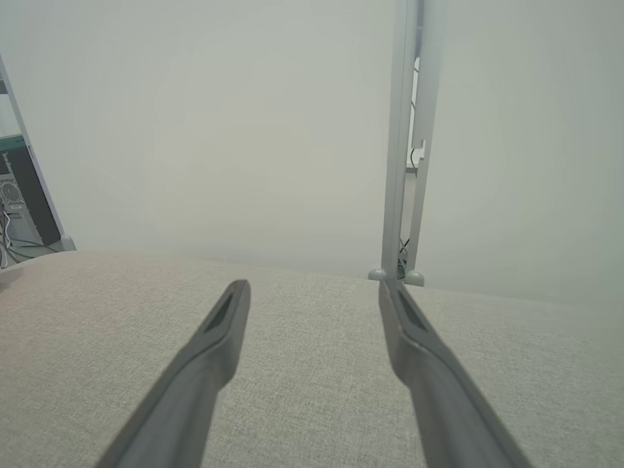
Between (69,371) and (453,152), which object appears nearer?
(69,371)

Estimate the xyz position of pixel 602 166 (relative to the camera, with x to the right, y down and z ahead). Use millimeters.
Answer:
(458, -107, 503)

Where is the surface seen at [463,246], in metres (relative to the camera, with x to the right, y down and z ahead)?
(0.292, 0.023, 0.620)

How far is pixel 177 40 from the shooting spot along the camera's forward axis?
645 millimetres

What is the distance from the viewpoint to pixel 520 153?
53.7 centimetres

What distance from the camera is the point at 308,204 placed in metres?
0.683

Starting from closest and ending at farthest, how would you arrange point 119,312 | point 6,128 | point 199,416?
point 199,416 < point 119,312 < point 6,128

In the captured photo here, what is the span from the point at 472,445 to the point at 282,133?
0.645 meters

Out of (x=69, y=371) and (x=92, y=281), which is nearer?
(x=69, y=371)

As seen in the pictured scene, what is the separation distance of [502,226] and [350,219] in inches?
11.01

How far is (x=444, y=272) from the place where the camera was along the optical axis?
0.652 meters

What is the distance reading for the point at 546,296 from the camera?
59.5 centimetres

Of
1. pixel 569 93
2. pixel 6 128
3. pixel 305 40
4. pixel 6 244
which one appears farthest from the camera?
pixel 6 128

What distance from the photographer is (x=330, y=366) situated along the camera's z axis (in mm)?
247

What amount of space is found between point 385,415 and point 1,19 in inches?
45.32

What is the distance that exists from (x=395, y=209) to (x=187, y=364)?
0.603 metres

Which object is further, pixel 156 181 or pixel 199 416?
pixel 156 181

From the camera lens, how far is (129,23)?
662 mm

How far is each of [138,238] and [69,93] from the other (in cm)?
37.8

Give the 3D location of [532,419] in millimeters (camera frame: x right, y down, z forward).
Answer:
(146, 123, 199)

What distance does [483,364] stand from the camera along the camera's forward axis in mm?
248

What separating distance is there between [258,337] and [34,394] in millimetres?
177

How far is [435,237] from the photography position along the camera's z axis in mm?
632
